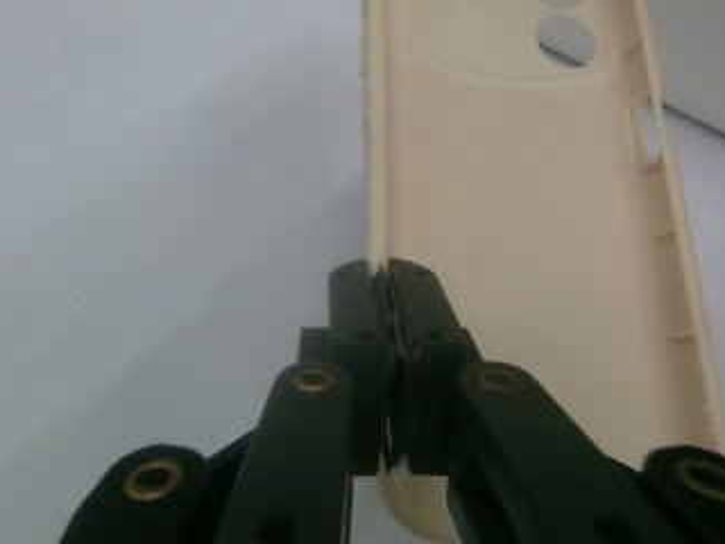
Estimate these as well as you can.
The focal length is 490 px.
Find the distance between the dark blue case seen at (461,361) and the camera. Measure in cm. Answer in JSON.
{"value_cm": null}

How far does the case seen at (531,227) lie from the point of view of this shot? Measure in cm. Answer in JSON.
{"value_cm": 11.5}

What's the depth to the spot at pixel (109,139)? Measure in cm. Answer in JSON.
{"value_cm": 19.3}

